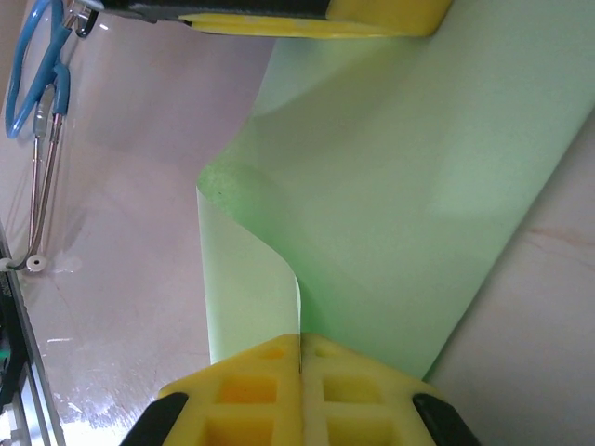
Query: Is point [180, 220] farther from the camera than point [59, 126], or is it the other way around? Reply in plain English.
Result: I'd go with point [59, 126].
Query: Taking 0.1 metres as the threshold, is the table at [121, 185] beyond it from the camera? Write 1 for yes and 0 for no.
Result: 1
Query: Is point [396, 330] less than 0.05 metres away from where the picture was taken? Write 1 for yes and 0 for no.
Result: 0
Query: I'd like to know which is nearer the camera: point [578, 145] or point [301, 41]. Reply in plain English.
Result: Point [578, 145], it seems.
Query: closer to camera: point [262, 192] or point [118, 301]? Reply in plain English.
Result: I'd say point [262, 192].
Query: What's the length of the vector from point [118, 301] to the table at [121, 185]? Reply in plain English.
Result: Roughly 0.065 metres.
